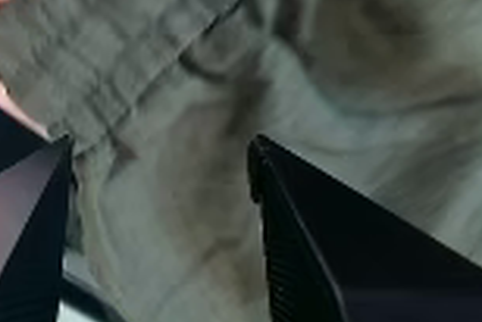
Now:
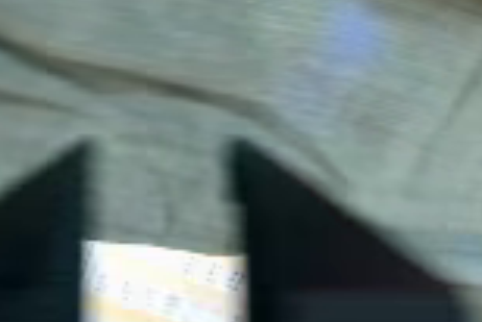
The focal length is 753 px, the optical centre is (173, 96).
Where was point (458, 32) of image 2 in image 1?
out of view
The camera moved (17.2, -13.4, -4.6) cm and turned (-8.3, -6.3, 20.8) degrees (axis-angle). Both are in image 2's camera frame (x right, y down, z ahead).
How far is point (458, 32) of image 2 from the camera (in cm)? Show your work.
Same point in image 1: out of view, so can't triangulate
Depth ≈ 33.6 cm
